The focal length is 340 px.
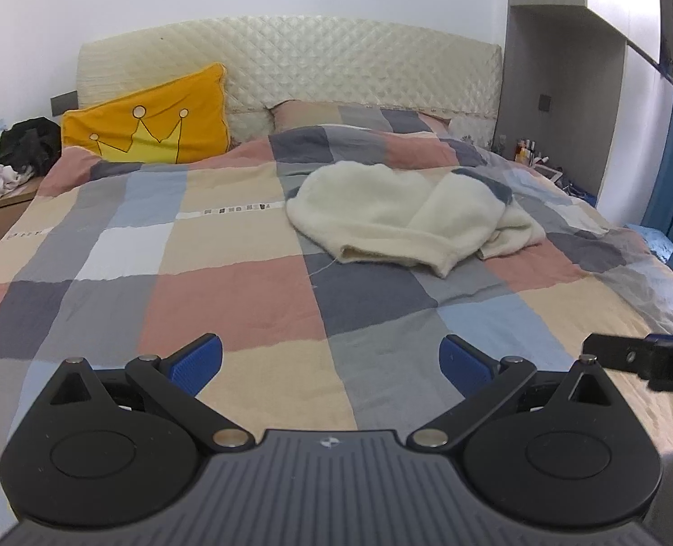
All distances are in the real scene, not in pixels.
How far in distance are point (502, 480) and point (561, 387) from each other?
0.040 metres

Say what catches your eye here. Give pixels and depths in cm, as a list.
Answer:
- yellow cushion (151,120): 100.2 cm
- quilted headboard (332,57): 119.3 cm
- bed (242,292): 45.7 cm
- checked pillow (355,116): 120.4 cm
- garment (404,215): 61.5 cm

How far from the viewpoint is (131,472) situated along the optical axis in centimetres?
4.5

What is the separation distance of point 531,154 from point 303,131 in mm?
1365

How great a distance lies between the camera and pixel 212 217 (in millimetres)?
652

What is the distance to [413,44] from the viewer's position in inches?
48.97

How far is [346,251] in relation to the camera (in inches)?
21.81

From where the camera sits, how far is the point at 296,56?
1157 mm

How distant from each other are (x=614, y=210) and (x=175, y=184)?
2.165 meters

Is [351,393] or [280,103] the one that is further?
[280,103]

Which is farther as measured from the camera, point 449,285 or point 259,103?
point 259,103

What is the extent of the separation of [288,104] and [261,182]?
57.0 cm

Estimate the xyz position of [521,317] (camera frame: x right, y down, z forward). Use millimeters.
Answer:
(280, 69, 459)

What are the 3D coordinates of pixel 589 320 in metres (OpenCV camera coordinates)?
(0.414, 0.082, 0.443)

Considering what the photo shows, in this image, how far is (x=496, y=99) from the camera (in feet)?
4.790

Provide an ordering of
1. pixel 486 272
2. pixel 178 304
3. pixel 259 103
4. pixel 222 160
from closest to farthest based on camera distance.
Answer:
pixel 178 304, pixel 486 272, pixel 222 160, pixel 259 103

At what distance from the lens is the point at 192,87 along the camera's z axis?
1.016 m

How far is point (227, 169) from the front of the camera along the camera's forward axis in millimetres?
894
